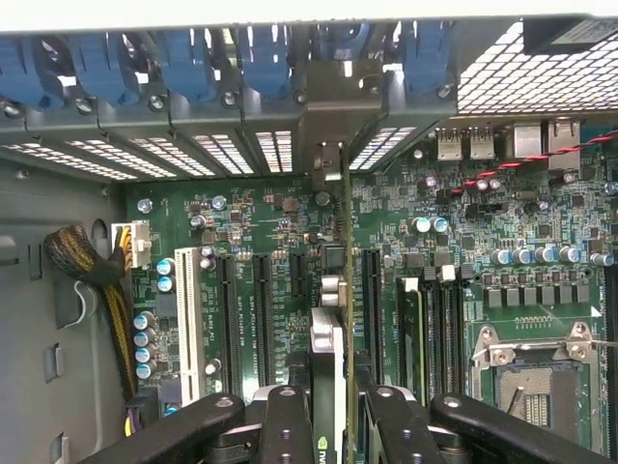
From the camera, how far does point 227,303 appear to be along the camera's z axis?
0.701ft

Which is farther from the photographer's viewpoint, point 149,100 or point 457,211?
point 457,211

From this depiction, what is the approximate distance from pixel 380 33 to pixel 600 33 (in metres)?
0.05

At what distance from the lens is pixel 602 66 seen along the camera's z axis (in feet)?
0.43

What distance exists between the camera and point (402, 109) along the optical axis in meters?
0.11

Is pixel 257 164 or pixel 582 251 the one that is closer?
pixel 257 164

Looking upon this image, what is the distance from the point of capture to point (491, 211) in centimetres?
20.9

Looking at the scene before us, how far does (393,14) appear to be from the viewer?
67mm

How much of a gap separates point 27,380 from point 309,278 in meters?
0.13

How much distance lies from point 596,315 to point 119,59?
26.9cm

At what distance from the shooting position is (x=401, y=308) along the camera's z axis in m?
0.21

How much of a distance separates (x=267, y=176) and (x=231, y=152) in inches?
2.66

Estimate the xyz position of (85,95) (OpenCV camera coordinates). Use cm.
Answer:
(-6.2, -3.9, 10.4)

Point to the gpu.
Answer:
(330, 358)

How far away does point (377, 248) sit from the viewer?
0.715 feet

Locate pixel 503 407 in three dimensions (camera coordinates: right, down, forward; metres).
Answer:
(0.114, 0.099, 0.219)

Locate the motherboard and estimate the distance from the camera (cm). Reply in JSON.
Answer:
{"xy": [242, 222], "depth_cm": 21.7}

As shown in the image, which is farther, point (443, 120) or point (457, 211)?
point (457, 211)

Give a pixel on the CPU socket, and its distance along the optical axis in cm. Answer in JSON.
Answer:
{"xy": [526, 372], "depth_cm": 22.0}

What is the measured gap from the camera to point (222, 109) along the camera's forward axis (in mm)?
107
